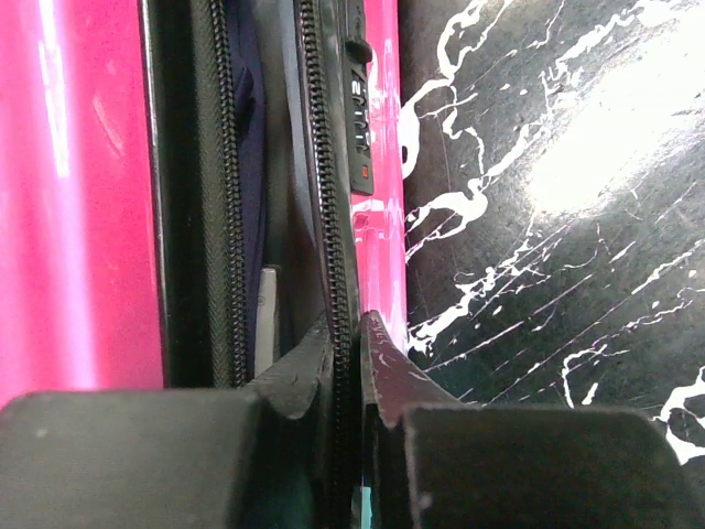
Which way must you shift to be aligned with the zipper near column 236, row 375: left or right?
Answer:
left
